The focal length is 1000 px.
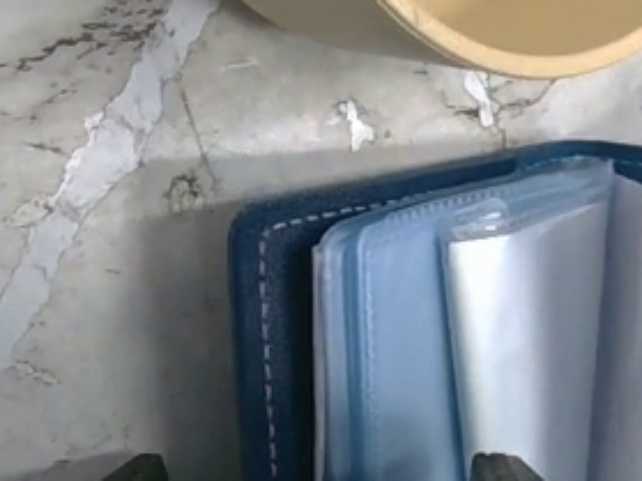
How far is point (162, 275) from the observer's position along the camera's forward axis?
0.144 metres

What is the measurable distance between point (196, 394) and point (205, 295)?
1.6cm

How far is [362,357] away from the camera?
0.136 meters

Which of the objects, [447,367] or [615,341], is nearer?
[447,367]

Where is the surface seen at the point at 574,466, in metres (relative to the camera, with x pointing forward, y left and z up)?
(0.171, -0.045, -0.040)

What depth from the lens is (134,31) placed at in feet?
0.445

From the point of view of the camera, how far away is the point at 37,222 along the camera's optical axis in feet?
0.439

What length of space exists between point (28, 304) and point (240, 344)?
0.094 ft

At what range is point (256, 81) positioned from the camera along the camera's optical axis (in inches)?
5.77

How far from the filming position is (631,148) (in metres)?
0.174

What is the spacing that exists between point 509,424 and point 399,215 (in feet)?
0.136

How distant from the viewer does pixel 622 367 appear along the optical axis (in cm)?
16.8

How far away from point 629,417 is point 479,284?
46mm

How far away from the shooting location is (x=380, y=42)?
117 mm

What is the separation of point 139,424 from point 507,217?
0.208 ft

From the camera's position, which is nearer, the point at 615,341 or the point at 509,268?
the point at 509,268

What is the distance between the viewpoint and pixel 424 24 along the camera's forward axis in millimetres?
106

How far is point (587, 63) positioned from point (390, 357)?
1.89 inches

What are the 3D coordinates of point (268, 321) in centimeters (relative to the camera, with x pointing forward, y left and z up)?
(13.4, 0.7, -1.1)

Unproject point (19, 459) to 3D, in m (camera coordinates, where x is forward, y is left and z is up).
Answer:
(0.138, 0.042, -0.031)

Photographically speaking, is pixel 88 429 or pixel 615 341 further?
pixel 615 341
